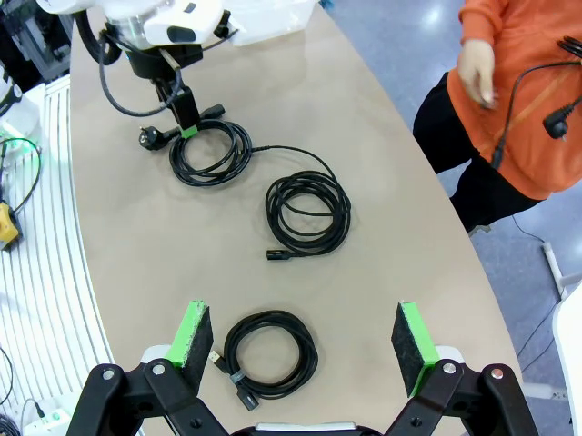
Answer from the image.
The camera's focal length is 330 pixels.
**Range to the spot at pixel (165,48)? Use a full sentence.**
The spot at pixel (165,48) appears at a camera distance of 0.329 m.

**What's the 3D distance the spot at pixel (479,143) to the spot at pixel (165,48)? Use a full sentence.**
The Euclidean distance from the spot at pixel (479,143) to the spot at pixel (165,48) measures 0.628 m.

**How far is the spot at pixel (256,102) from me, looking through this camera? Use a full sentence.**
From the viewpoint of this photo, the spot at pixel (256,102) is 0.557 m away.

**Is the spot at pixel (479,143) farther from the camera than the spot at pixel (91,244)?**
Yes

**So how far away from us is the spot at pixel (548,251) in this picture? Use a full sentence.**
The spot at pixel (548,251) appears at a camera distance of 1.476 m.

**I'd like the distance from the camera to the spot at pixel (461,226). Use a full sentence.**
The spot at pixel (461,226) is at a depth of 0.520 m.

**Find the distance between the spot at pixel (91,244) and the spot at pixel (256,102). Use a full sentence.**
Taking depth into account, the spot at pixel (91,244) and the spot at pixel (256,102) are 0.370 m apart.

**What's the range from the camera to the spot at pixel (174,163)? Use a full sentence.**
The spot at pixel (174,163) is at a depth of 0.490 m.

